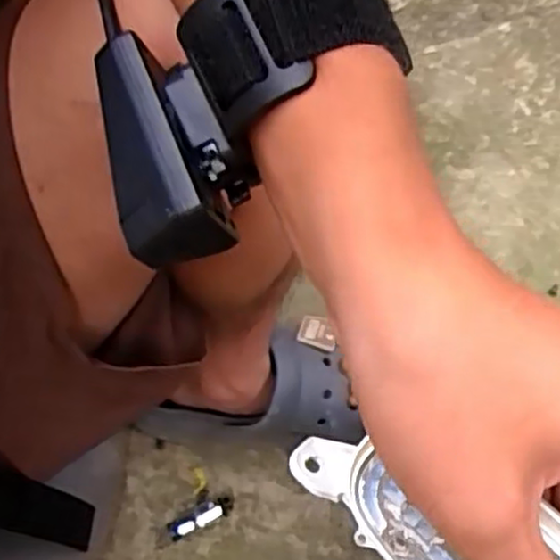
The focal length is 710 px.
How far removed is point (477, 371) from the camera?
16.4 centimetres

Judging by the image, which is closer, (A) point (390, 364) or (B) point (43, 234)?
(A) point (390, 364)

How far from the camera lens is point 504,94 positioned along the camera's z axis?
2.459ft

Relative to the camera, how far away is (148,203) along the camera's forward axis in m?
0.217

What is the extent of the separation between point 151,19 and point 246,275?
15.3 cm

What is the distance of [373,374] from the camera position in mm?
171

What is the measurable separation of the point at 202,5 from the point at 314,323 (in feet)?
1.432

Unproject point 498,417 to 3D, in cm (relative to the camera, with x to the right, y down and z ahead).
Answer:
(5.2, 3.3, 16.3)

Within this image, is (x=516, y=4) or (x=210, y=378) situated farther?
(x=516, y=4)

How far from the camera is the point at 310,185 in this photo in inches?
7.04

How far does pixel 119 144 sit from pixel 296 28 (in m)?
0.075

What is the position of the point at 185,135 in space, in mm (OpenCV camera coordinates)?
(-27, -43, 220)

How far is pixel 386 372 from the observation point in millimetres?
168

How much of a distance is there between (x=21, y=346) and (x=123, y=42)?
0.206 m

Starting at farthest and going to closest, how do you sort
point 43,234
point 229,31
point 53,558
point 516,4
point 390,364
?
point 516,4 → point 53,558 → point 43,234 → point 229,31 → point 390,364

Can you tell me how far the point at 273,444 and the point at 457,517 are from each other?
0.476 meters

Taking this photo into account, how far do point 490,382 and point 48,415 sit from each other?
331 millimetres

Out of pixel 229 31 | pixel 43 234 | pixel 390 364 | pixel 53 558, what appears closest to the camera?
pixel 390 364

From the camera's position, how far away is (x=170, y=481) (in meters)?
0.632

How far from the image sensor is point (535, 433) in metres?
0.164

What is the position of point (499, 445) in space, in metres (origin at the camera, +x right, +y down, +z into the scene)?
(0.053, 0.039, 0.164)

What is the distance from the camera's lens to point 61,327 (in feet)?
1.244
